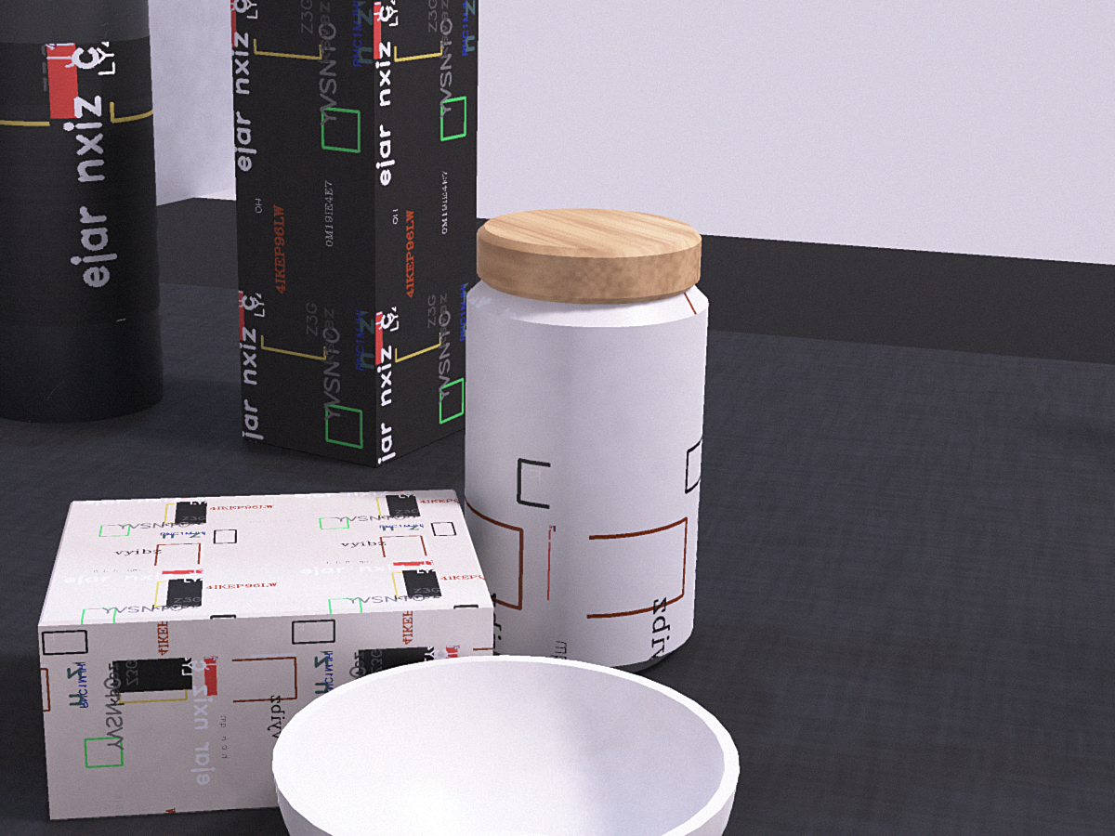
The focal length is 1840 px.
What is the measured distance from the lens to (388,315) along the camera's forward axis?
0.683 meters

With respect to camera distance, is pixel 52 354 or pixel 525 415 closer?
pixel 525 415

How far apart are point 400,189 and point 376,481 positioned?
0.108 metres

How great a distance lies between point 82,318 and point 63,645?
0.328m

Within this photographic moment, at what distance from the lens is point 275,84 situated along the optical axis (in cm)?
67.4

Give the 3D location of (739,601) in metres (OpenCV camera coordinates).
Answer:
(0.057, 0.057, 0.577)

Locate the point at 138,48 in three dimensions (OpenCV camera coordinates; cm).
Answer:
(-16.4, -14.5, 72.4)

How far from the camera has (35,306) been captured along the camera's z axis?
2.380ft

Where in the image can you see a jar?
(586, 432)

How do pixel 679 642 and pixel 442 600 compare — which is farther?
pixel 679 642

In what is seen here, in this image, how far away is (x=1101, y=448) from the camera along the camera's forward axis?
2.427ft

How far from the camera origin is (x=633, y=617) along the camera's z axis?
1.678 feet

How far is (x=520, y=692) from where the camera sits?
440mm

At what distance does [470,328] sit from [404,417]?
7.87 inches

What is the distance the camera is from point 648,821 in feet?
1.370

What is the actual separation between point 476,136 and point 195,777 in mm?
343

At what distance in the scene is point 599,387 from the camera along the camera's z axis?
0.489 m
